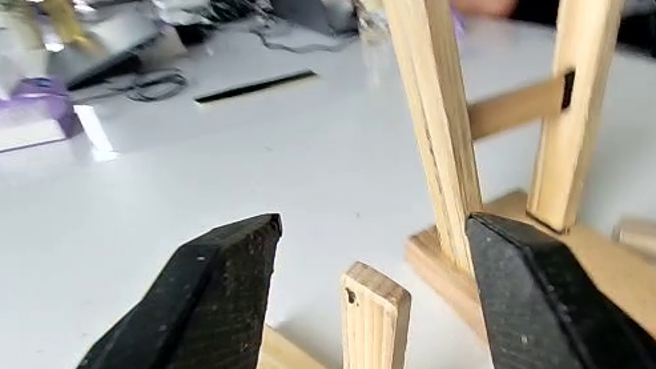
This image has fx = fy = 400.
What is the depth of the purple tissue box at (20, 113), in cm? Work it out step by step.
True size ~ 8.3 cm
Edge pixels: (15, 86), (27, 146)
Apparent size = sqrt((27 - 15)**2 + (146 - 86)**2) = 61 px
Depth = focal length * true size / apparent size = 400 * 8.3 / 61 = 54.4 cm
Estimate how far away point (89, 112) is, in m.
0.66
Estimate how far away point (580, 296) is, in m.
0.06
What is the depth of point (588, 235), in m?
0.32
